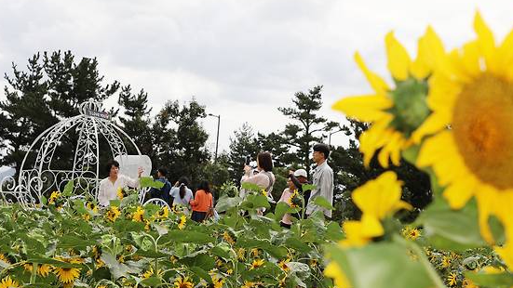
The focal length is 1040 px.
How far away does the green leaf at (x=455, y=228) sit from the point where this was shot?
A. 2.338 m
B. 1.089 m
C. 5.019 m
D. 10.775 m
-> B. 1.089 m
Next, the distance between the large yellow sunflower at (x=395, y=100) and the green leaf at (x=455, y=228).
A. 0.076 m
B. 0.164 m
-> B. 0.164 m
